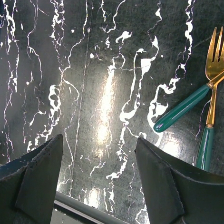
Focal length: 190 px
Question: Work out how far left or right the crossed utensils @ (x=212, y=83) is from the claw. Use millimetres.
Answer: right: 133

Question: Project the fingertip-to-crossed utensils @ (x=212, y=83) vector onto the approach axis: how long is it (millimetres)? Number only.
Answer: 84

